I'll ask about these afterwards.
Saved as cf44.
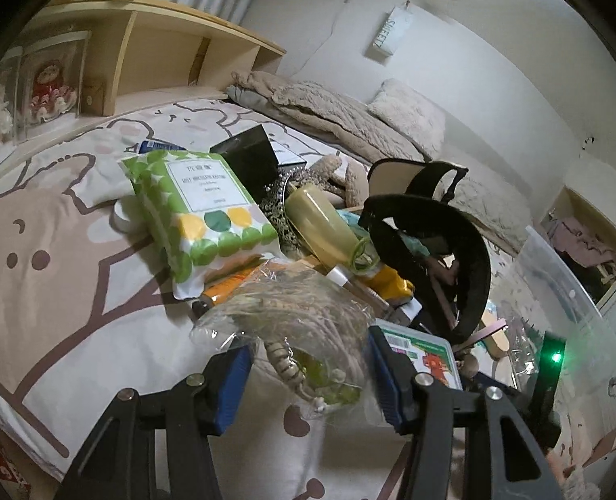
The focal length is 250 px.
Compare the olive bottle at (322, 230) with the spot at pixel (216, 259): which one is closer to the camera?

The spot at pixel (216, 259).

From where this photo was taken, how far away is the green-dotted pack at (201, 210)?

Approximately 0.202 m.

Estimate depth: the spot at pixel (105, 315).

Approximately 0.142 m.

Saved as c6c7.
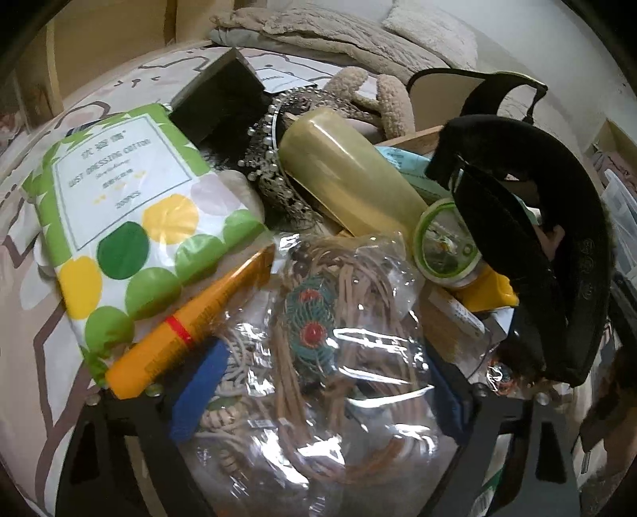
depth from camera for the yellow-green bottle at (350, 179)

Approximately 0.144 m.

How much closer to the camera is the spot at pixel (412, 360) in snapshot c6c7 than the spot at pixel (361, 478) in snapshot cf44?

0.043 m.

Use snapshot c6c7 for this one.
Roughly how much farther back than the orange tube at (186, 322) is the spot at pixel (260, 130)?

Approximately 0.069 m.

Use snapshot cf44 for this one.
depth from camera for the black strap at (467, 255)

Approximately 0.284 m.

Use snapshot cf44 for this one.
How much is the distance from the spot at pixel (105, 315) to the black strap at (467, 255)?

Approximately 0.403 m.

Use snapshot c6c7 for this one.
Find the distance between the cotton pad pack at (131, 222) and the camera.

Approximately 0.081 m.

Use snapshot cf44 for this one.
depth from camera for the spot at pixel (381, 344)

Approximately 0.096 m.

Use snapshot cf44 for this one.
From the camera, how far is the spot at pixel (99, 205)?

Approximately 0.212 m.

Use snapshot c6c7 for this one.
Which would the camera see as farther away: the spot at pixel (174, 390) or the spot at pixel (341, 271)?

The spot at pixel (341, 271).

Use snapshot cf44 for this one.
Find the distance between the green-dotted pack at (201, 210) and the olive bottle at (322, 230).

Approximately 0.149 m.

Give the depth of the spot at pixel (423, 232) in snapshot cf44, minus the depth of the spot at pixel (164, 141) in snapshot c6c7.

0.209 m.

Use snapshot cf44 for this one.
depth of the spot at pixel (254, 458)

Approximately 0.122 m.

